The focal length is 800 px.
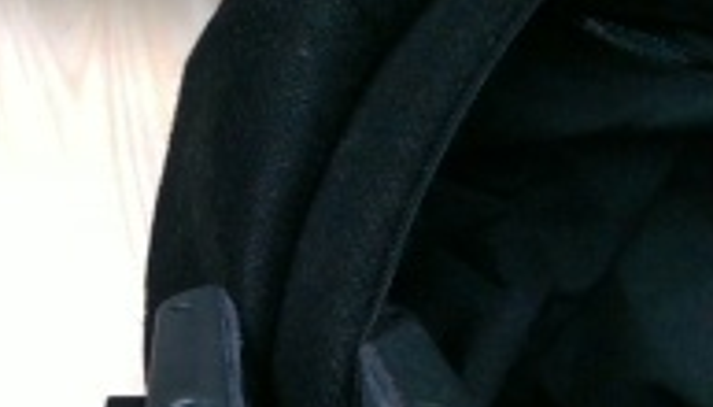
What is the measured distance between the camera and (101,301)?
235 millimetres

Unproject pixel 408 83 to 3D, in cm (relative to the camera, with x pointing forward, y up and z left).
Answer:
(9.4, 1.3, -0.5)

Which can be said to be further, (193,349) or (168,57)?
(168,57)

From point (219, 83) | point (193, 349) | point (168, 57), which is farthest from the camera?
point (168, 57)

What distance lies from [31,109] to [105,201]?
0.157ft

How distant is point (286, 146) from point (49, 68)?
21.6cm

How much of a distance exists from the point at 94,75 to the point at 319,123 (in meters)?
0.210

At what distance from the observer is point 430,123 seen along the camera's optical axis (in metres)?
0.091

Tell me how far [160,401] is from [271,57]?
4.5 centimetres

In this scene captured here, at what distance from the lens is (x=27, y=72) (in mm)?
279

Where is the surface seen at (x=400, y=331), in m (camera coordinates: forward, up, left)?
(0.093, -0.015, -0.005)

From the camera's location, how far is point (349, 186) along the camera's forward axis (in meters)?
0.092

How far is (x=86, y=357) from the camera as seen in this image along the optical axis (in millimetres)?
224

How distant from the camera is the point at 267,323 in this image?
94 mm

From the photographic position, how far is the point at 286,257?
0.095 metres

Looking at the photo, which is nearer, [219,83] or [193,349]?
[193,349]

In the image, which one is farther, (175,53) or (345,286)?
(175,53)

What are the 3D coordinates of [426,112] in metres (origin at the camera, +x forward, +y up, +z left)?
(0.092, 0.010, -0.007)

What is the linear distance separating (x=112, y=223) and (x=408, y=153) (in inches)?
7.14

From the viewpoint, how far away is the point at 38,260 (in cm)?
23.9

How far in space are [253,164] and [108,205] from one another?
171 millimetres

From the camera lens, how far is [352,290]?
0.089 m

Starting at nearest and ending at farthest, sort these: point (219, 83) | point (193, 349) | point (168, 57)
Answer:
1. point (193, 349)
2. point (219, 83)
3. point (168, 57)
